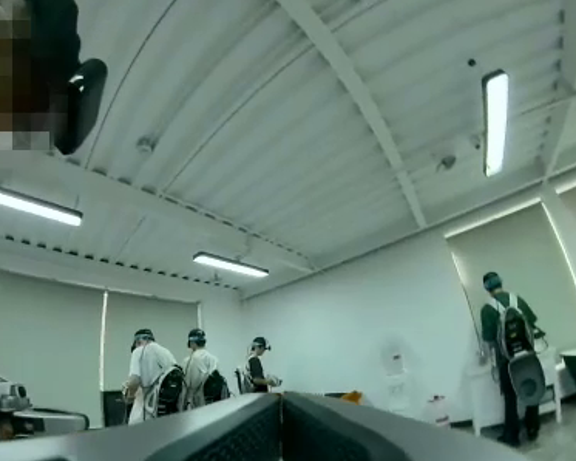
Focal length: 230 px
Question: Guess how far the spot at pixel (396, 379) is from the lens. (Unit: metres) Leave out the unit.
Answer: 2.32

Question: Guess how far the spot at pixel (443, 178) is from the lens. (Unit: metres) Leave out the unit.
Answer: 2.40

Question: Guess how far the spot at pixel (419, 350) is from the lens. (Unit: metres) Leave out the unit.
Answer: 2.48

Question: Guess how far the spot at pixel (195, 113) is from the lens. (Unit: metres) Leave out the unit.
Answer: 1.49

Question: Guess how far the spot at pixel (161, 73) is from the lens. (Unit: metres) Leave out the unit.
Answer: 1.21

